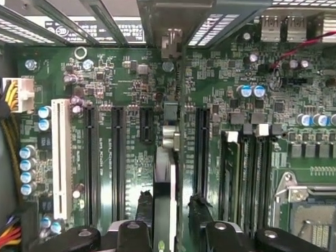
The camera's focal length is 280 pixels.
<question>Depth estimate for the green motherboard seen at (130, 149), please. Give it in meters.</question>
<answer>0.213 meters</answer>
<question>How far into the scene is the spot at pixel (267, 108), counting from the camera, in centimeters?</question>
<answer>21.3 centimeters</answer>
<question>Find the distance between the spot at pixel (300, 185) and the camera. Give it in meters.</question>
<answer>0.219 meters</answer>
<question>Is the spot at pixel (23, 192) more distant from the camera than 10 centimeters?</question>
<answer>Yes</answer>
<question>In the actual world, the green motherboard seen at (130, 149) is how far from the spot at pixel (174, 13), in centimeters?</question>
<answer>12.5 centimeters</answer>
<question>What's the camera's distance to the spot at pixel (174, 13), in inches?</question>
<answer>4.2 inches</answer>
